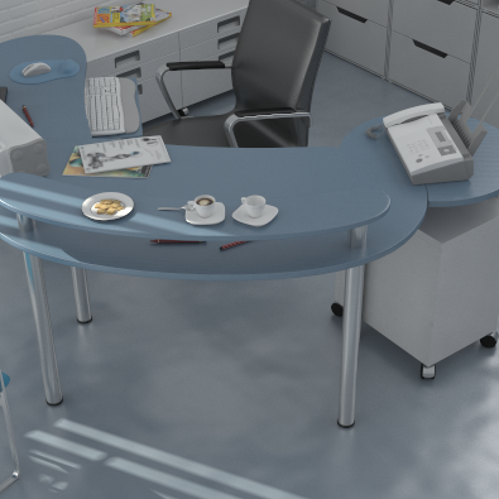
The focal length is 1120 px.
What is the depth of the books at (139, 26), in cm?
556.2
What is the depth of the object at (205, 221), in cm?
336.0
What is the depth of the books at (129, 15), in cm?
551.0
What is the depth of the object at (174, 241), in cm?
350.8
